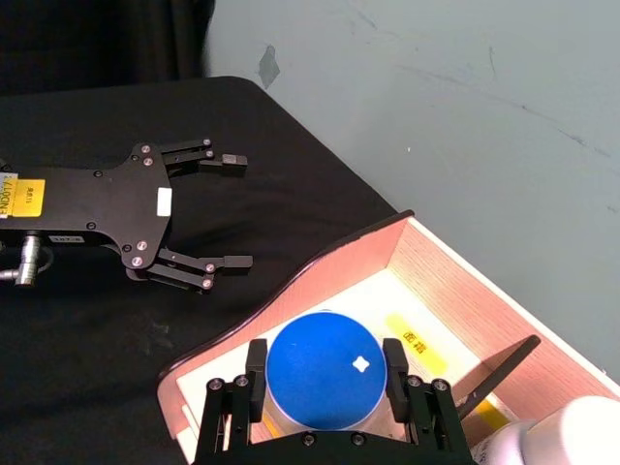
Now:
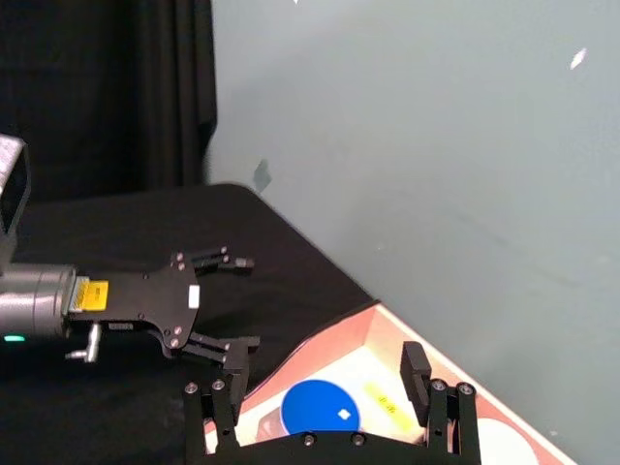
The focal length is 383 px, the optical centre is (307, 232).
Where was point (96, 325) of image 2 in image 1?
[31, 238]
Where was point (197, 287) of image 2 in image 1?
[168, 190]
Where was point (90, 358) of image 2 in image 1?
[23, 280]
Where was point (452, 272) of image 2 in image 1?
[500, 181]
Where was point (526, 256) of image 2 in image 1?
[612, 157]
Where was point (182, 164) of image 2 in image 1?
[176, 55]
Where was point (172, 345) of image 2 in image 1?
[134, 264]
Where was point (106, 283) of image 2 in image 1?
[41, 182]
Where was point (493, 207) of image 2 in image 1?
[573, 90]
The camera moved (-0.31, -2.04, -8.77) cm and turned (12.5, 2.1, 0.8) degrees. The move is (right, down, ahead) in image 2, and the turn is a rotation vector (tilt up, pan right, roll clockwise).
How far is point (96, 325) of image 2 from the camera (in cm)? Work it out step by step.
Match in image 1: (31, 238)
Lens distortion: small
Without the rotation = (31, 238) rotated by (-12.5, -2.1, -0.8) degrees = (1, 329)
Shift in x = 1 − 96 = -95 px
Pixels from centre = 1 − 307 = -306 px
Depth = (focal length × move right − pixels from centre × move ahead) ÷ shift = (383 × (-0.31) − (-306) × (-8.77)) ÷ (-95) = (-118.73 − 2683.62) ÷ (-95) = -2802.35 ÷ (-95) = 29.5 cm
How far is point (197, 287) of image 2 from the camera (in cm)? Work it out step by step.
Match in image 1: (168, 190)
Lens distortion: small
Without the rotation = (168, 190) rotated by (-12.5, -2.1, -0.8) degrees = (152, 276)
Shift in x = 152 − 197 = -45 px
Pixels from centre = 152 − 307 = -155 px
Depth = (focal length × move right − pixels from centre × move ahead) ÷ shift = (383 × (-0.31) − (-155) × (-8.77)) ÷ (-45) = (-118.73 − 1359.35) ÷ (-45) = -1478.08 ÷ (-45) = 32.8 cm
